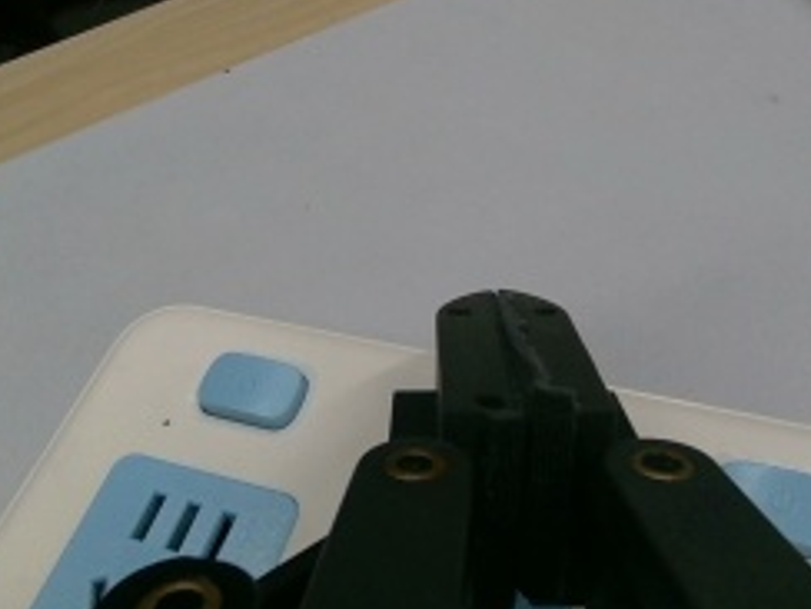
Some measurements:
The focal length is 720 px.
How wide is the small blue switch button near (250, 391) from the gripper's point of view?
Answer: 0.011 m
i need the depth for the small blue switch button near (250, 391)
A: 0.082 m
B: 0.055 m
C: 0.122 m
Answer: C
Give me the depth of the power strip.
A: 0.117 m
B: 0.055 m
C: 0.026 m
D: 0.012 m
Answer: A
